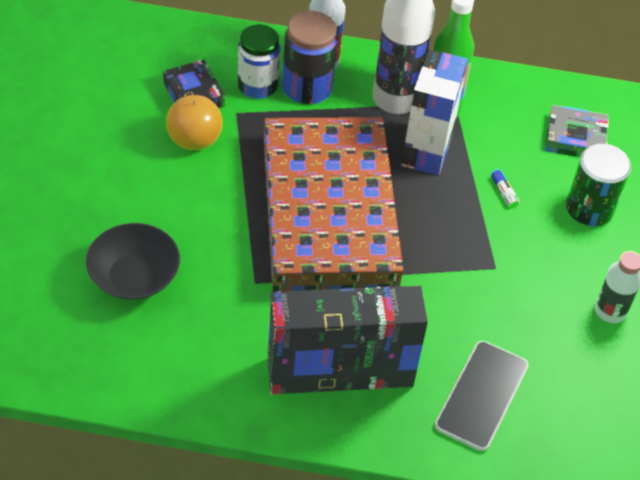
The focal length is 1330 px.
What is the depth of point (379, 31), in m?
3.576
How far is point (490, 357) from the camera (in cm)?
182.5
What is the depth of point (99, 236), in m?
1.873
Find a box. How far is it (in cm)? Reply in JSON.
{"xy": [330, 204], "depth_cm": 191.9}
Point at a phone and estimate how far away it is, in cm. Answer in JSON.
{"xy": [481, 396], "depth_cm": 178.6}
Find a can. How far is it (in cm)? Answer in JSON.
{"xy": [598, 185], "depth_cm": 191.2}
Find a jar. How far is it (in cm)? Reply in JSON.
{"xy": [309, 57], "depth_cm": 201.8}
